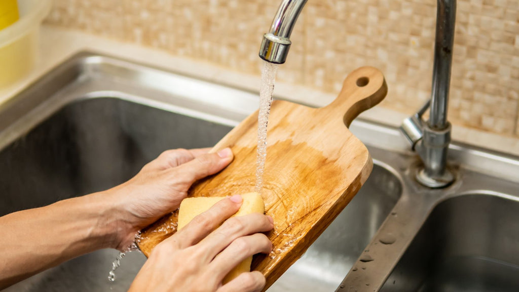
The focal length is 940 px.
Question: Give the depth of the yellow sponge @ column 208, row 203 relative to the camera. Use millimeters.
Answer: about 1003 mm

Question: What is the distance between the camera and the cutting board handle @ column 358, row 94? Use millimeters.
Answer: about 1079 mm

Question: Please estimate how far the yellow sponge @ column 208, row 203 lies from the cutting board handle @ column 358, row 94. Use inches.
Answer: about 9 in

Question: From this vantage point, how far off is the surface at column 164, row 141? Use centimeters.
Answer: about 129 cm

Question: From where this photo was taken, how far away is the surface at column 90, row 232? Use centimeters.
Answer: about 105 cm

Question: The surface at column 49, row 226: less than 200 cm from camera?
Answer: yes

